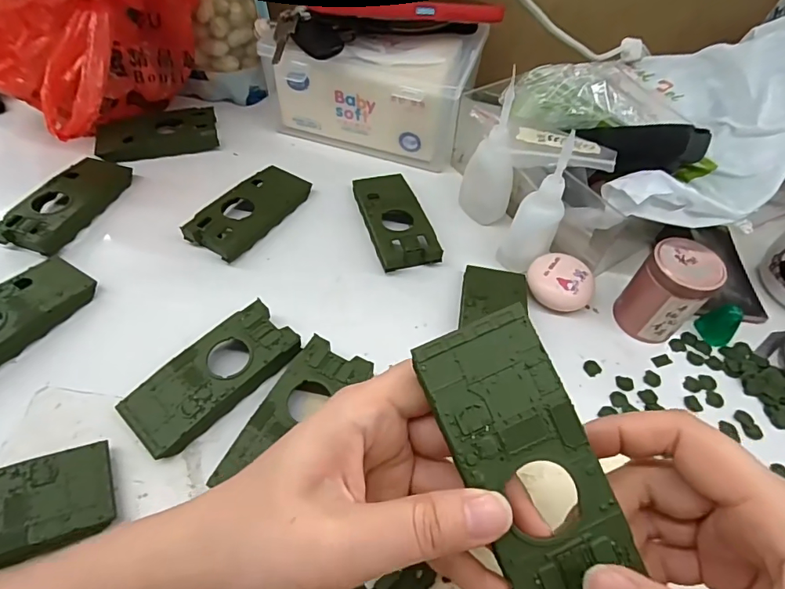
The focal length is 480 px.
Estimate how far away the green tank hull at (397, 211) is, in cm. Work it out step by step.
Endpoints: (379, 176), (415, 266)
Physical size ~ 8.0 cm
Size in the image = sqrt((415 - 379)**2 + (266 - 176)**2) = 97 px
Depth = focal length * physical size / size in the image = 480 * 8.0 / 97 = 39.6 cm
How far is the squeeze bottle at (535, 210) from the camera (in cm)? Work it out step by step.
Endpoints: (574, 131), (507, 269)
Physical size ~ 10.9 cm
Size in the image = sqrt((574 - 507)**2 + (269 - 131)**2) = 153 px
Depth = focal length * physical size / size in the image = 480 * 10.9 / 153 = 34.2 cm
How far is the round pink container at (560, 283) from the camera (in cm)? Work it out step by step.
Endpoints: (526, 280), (594, 280)
Physical size ~ 5.1 cm
Size in the image = 594 - 526 = 68 px
Depth = focal length * physical size / size in the image = 480 * 5.1 / 68 = 36.0 cm
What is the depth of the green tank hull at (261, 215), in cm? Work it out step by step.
Endpoints: (204, 247), (290, 173)
Physical size ~ 9.3 cm
Size in the image = sqrt((290 - 204)**2 + (247 - 173)**2) = 113 px
Depth = focal length * physical size / size in the image = 480 * 9.3 / 113 = 39.5 cm
